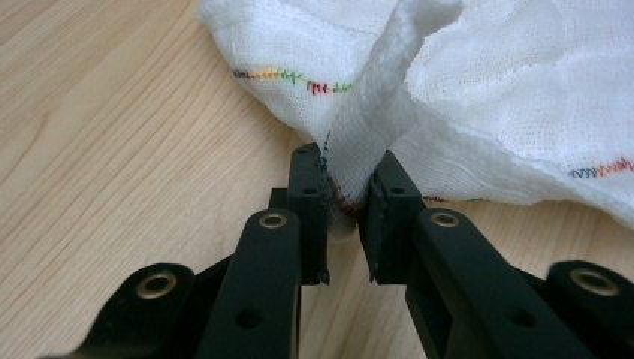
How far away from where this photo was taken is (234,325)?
0.161ft

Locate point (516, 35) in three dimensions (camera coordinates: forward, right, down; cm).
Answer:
(15.7, 9.7, -7.0)

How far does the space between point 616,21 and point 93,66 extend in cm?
25.7

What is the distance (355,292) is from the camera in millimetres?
113

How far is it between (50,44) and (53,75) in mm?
22

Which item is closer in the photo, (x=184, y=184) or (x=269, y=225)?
(x=269, y=225)

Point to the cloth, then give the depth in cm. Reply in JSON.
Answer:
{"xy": [525, 90], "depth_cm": 13.9}

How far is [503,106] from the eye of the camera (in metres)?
0.14

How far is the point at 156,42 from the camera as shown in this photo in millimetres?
163

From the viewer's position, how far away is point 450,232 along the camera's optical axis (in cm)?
7.1

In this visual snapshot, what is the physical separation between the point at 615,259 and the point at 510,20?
0.12 metres

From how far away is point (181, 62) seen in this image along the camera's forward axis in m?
0.16

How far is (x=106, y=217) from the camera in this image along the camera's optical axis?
0.410ft

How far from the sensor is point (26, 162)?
0.14 metres

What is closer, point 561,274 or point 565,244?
point 561,274

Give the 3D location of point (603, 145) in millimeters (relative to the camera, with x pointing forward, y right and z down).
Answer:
(122, 109, -13)

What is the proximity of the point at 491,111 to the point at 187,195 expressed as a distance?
12.8 cm

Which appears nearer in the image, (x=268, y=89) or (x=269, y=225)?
(x=269, y=225)
